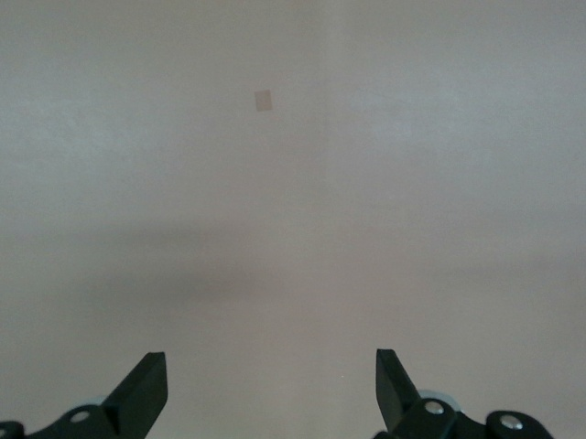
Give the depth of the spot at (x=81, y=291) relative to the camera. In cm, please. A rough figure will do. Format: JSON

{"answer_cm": 58}

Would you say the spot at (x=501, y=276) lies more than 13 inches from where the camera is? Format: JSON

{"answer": true}

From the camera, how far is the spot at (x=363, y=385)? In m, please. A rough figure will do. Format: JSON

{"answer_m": 0.61}

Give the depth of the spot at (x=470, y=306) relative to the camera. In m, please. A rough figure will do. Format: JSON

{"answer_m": 0.59}

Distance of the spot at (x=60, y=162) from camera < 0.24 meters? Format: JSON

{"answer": false}

